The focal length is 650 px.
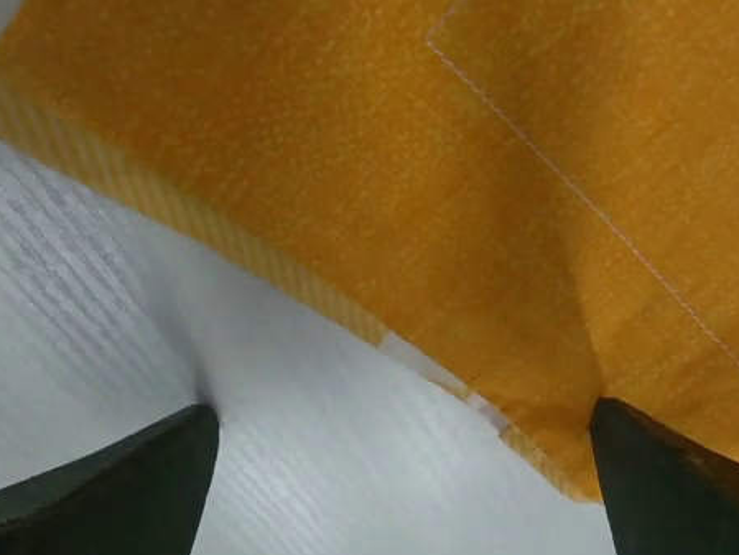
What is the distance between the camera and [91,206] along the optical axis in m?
0.115

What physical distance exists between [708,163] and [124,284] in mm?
113

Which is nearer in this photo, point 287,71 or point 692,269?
point 287,71

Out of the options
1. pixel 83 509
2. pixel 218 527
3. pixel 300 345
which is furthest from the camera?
pixel 218 527

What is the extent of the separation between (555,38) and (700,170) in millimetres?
40

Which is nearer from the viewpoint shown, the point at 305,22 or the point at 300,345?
the point at 305,22

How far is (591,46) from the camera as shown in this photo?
4.18 inches

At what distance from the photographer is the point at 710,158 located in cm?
11.9

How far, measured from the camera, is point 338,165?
0.375ft

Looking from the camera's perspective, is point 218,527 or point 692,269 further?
point 218,527

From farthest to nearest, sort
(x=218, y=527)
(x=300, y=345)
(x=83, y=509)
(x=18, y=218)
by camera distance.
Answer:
(x=218, y=527)
(x=300, y=345)
(x=18, y=218)
(x=83, y=509)

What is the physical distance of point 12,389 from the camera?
0.135m

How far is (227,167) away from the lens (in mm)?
113

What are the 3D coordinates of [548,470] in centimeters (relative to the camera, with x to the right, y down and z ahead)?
(4.7, 5.0, 16.2)

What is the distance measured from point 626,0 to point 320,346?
0.280 ft

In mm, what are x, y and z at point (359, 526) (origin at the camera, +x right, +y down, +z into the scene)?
(-3, 69, 174)

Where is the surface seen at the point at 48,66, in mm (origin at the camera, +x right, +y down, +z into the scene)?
(-48, -31, 102)

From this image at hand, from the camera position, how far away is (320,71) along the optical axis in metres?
0.106

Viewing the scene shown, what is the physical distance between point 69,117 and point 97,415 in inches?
2.63

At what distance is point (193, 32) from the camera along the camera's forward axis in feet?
0.331

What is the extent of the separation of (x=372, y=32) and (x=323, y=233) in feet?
0.120

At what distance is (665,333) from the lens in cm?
14.1

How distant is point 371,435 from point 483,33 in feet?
0.306
